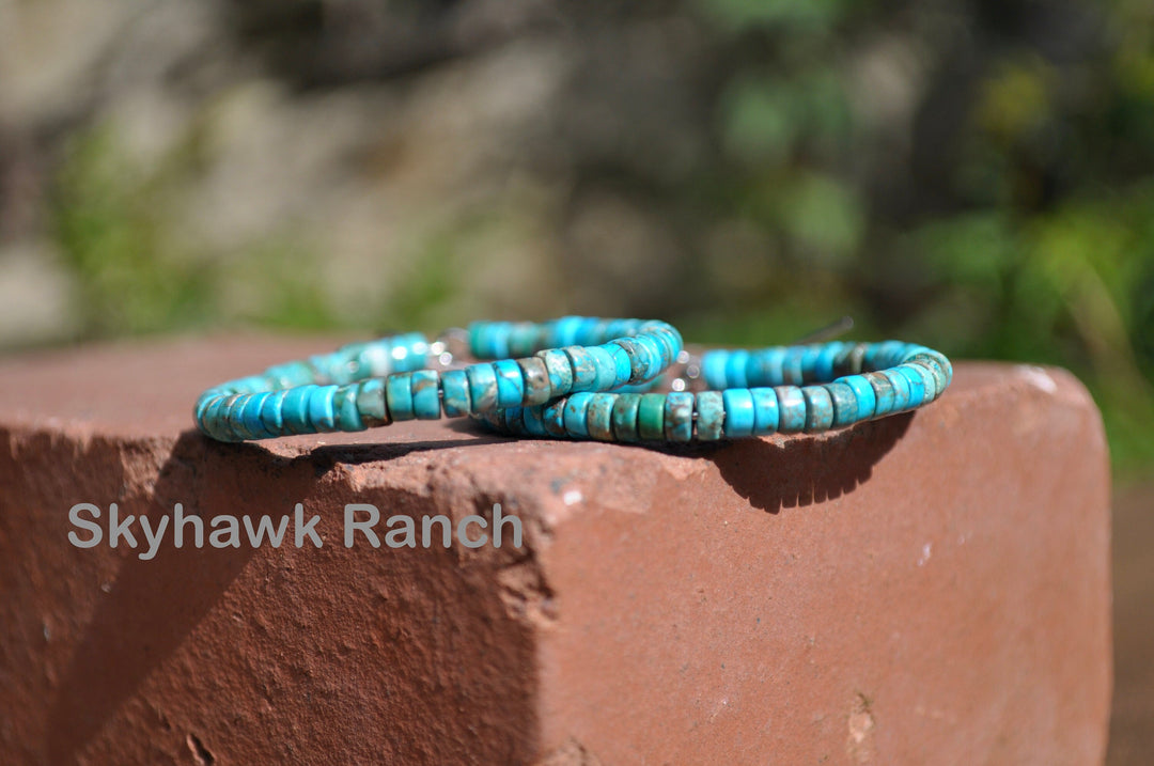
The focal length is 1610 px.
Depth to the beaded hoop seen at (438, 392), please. about 192 millimetres
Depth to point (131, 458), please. about 223 millimetres
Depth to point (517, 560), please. about 183 millimetres
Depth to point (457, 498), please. about 187 millimetres
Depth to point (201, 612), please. about 211 millimetres
